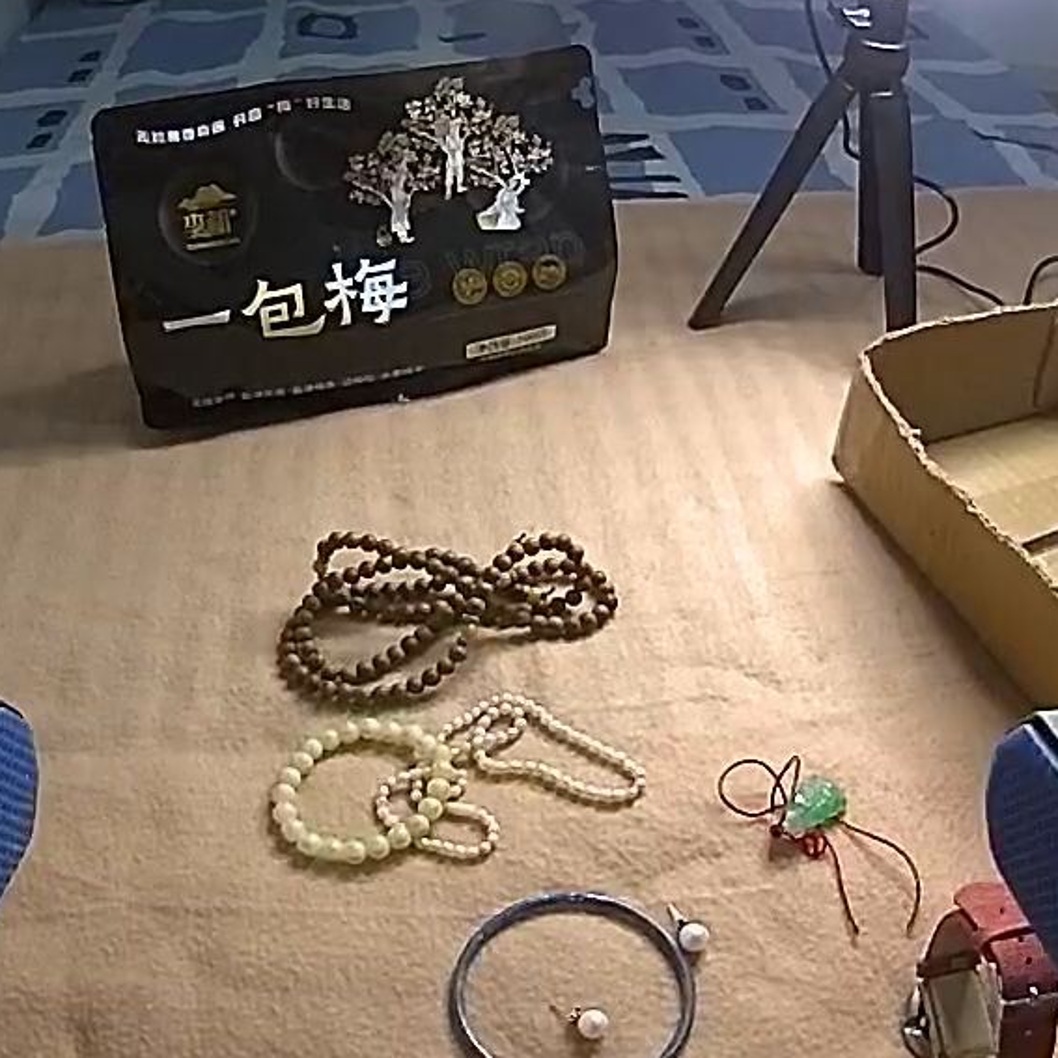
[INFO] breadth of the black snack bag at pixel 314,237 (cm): 15.4
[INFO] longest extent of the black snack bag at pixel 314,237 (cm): 23.4
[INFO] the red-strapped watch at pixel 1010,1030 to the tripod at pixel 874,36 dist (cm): 42.7
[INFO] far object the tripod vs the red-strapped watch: tripod
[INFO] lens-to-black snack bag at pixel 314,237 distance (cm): 50.8
